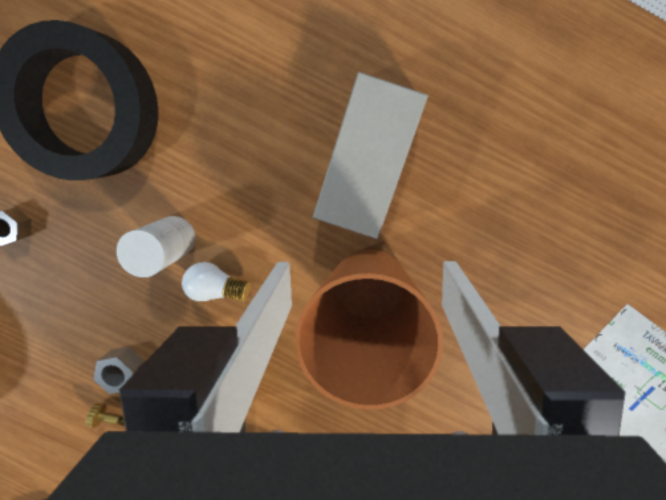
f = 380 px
What's the remaining forward stroke to the nut near column 112, row 373?
=> 13.5 centimeters
The bulb: still ahead of the fingertips after they advance 23 centimeters in the direction they face?
=> no
In the wrist view, how should the gripper be shifted to sit in line with the block?
=> 0.2 centimeters to the right, 5.1 centimeters up
Give me the side offset to the bulb, measured from the fingertips.
=> 11.8 centimeters to the left
